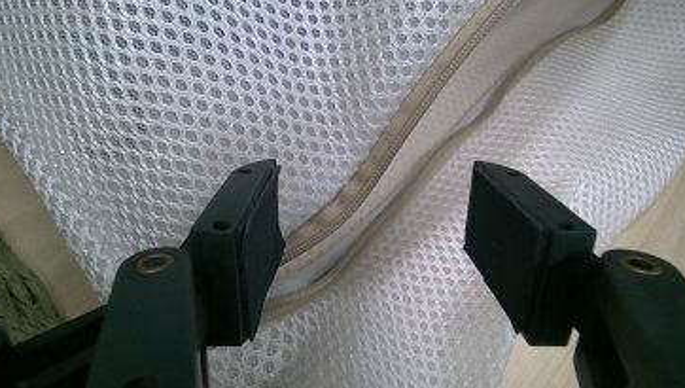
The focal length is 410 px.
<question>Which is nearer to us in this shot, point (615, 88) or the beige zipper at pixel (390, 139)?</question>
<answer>the beige zipper at pixel (390, 139)</answer>
